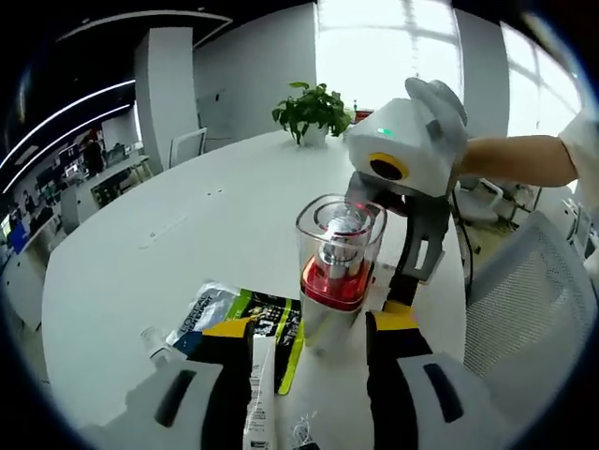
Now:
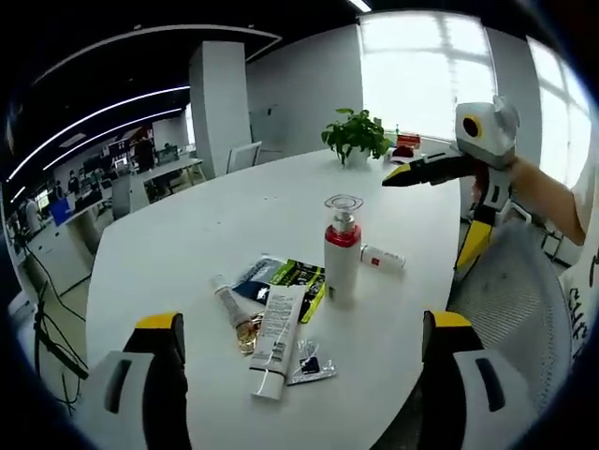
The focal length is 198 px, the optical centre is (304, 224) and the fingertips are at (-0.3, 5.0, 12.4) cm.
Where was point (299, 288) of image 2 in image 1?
[266, 341]
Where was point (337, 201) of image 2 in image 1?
[324, 219]
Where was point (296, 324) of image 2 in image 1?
[273, 400]
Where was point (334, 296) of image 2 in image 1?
[324, 354]
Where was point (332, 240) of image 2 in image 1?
[323, 296]
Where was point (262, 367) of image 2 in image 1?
out of view
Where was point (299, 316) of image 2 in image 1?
[274, 386]
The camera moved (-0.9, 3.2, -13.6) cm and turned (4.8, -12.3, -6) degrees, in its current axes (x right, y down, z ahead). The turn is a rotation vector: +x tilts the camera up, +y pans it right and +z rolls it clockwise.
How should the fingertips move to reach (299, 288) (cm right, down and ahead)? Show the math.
Match in image 1: (266, 341)
Lens distortion: too large to triangulate
Depth by eye: about 30.7 cm
Right of the camera: about -0.8 cm
Down from the camera: about 10.3 cm
From the fingertips = (right, down, depth) - fingertips = (-0.8, 10.3, 30.7) - (-0.3, 5.0, 12.4) = (-0.5, 5.3, 18.3) cm
Is that point where the fingertips would close? no
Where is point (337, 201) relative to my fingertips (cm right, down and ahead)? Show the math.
Match in image 1: (324, 219)
Lens distortion: small
Without the rotation = (324, 219) rotated by (-4.8, 12.3, 6) degrees = (368, 240)
Parallax in y = 240 - 201 = 39 px
Pixels from centre = 240 - 224 = 16 px
Depth = (focal length * move down - pixels from centre * move ahead) / parallax = (198 * 3.2 - 16 * (-13.6)) / 39 = (633.6 - (-217.6)) / 39 = 851.2 / 39 = 21.8 cm
Right of the camera = (x - centre x) * depth / focal length = (337 - 304) * 21.8 / 198 = 3.6 cm
Down from the camera = (y - centre y) * depth / focal length = (201 - 224) * 21.8 / 198 = -2.5 cm
From the fingertips = (right, down, depth) - fingertips = (3.6, -2.5, 21.8) - (-0.3, 5.0, 12.4) = (3.9, -7.5, 9.4) cm
Is that point where the fingertips would close? no
